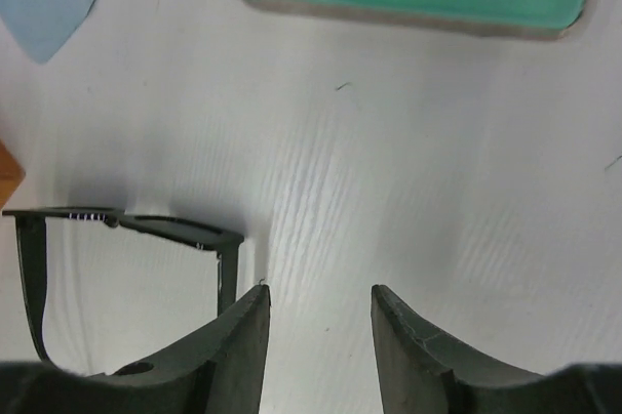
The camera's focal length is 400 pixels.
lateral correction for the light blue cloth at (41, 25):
7.0 inches to the left
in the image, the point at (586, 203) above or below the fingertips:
above
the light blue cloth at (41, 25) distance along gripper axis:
7.3 inches
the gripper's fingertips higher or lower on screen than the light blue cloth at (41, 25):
lower
